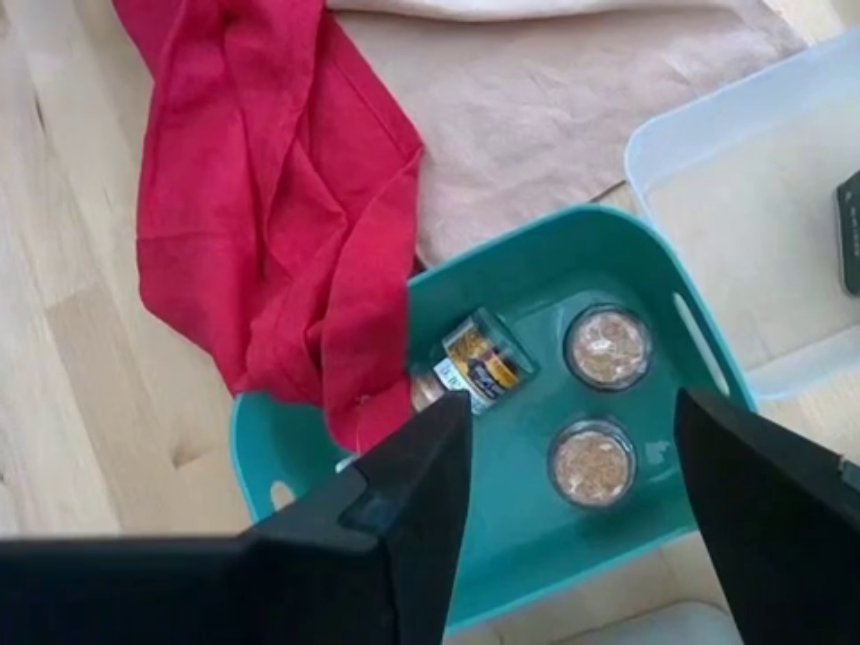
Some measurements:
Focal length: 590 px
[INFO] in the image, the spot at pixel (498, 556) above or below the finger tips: below
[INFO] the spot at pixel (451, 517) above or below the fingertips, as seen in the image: below
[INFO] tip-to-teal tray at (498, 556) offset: 17 mm left, 163 mm down, 143 mm forward
